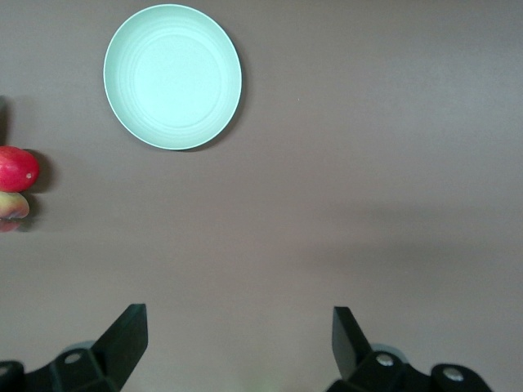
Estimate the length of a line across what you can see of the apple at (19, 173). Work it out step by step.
Physical size ≈ 7.2 cm
Edge pixels: (19, 149), (19, 191)
Size in the image = 191 − 149 = 42 px
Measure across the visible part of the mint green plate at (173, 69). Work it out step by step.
Physical size ≈ 22.6 cm
Edge pixels: (104, 76), (241, 76)
Size in the image = 241 − 104 = 137 px
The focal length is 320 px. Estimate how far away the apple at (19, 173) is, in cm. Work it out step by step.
Distance from the camera = focal length × physical size / size in the image = 320 × 7.2 / 42 = 54.9 cm
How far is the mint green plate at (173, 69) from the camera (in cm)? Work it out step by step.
Distance from the camera = focal length × physical size / size in the image = 320 × 22.6 / 137 = 52.8 cm
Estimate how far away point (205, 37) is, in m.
0.517
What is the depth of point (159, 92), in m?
0.539
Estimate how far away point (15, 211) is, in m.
0.552
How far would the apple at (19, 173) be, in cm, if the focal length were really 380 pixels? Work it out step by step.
Distance from the camera = focal length × physical size / size in the image = 380 × 7.2 / 42 = 65.1 cm
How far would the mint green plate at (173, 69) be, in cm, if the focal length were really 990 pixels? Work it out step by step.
Distance from the camera = focal length × physical size / size in the image = 990 × 22.6 / 137 = 163.3 cm
